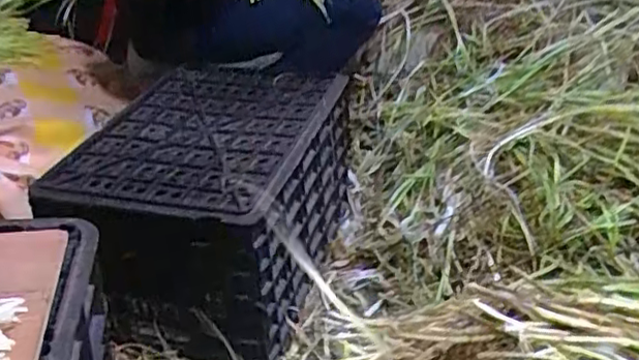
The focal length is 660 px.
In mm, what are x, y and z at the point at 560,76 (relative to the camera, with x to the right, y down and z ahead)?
(466, -201, 1301)

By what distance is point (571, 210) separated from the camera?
0.96m

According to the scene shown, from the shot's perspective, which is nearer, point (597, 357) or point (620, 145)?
point (597, 357)

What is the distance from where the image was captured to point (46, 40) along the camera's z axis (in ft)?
4.31

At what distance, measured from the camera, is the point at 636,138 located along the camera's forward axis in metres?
1.02

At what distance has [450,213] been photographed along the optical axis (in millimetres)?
1082

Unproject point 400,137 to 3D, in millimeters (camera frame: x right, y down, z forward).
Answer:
(166, -88, 1366)

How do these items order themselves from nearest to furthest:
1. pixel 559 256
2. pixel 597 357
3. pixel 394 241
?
1. pixel 597 357
2. pixel 559 256
3. pixel 394 241

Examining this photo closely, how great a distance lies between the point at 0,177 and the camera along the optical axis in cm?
105.1

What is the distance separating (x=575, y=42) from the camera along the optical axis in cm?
133.5

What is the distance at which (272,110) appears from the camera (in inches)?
43.20

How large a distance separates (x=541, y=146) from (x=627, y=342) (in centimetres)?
54.5

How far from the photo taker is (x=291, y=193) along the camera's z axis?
936 millimetres

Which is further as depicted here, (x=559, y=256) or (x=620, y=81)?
(x=620, y=81)

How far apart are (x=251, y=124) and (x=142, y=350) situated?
38.1cm

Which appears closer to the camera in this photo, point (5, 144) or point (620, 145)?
point (620, 145)

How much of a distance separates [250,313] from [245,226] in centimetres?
14.1

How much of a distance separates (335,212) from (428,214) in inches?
6.94

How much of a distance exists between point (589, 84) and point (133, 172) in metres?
0.86

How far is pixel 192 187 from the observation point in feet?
2.94

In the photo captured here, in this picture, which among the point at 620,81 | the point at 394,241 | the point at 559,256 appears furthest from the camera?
the point at 620,81

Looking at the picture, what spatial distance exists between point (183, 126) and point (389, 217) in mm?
378

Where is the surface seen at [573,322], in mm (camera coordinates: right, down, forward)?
(219, 123, 578)
